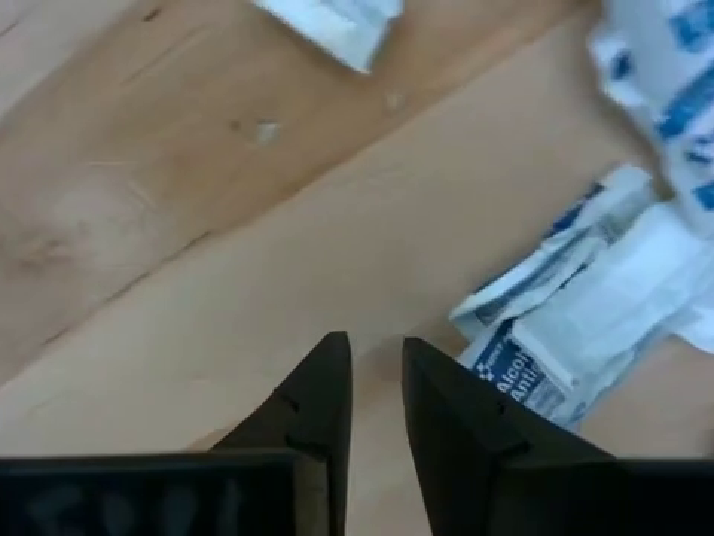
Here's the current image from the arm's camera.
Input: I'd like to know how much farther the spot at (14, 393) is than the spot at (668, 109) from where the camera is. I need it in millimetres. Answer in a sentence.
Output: Along the depth axis, the spot at (14, 393) lies beyond the spot at (668, 109) by 32 mm.
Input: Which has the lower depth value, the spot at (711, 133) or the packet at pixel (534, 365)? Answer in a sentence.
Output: Comparing the spot at (711, 133) and the packet at pixel (534, 365), the smaller distance from the camera belongs to the spot at (711, 133).
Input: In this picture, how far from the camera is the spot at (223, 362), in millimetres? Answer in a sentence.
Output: The spot at (223, 362) is at a depth of 120 mm.
